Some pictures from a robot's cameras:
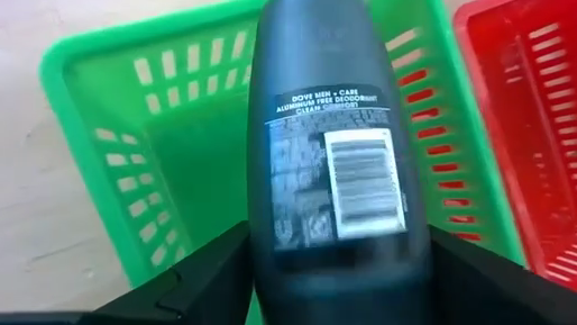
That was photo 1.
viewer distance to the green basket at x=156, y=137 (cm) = 13.8
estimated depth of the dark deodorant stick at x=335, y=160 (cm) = 7.5
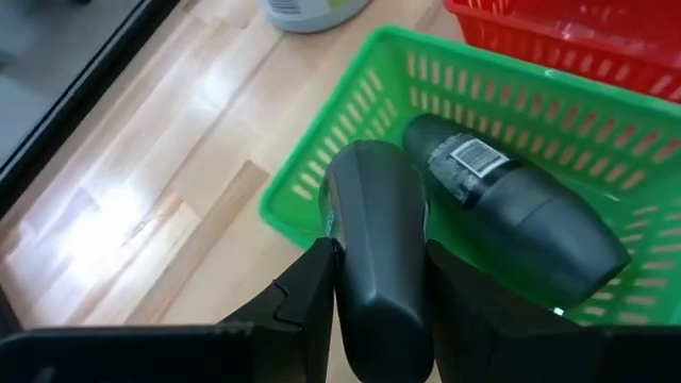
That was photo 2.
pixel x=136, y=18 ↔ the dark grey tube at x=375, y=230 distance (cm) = 34.7
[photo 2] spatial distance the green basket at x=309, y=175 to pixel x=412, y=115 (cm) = 7.4
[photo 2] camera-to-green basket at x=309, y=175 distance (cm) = 17.0
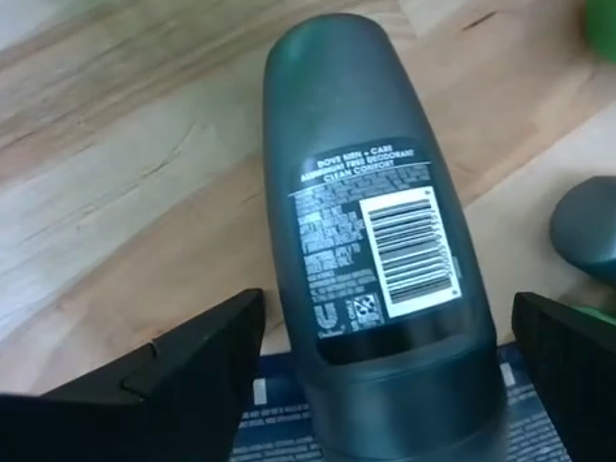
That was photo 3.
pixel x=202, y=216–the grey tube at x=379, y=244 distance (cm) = 4.7
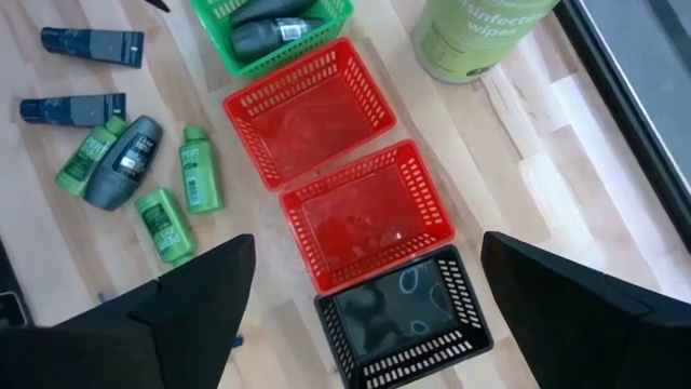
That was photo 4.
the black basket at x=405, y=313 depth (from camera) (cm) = 40.0
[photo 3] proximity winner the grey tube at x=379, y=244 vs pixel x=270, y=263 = grey tube at x=379, y=244
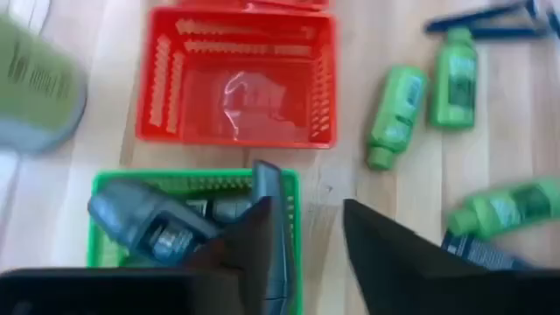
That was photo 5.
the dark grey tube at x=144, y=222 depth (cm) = 18.8
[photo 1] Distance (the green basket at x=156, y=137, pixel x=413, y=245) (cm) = 10.1
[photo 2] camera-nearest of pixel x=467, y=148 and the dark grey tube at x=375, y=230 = dark grey tube at x=375, y=230
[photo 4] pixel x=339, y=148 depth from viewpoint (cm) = 41.9
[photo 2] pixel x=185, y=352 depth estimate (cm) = 3.5
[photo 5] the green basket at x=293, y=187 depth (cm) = 21.4
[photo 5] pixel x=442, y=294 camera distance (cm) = 5.1
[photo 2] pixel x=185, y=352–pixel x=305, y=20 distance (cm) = 25.1
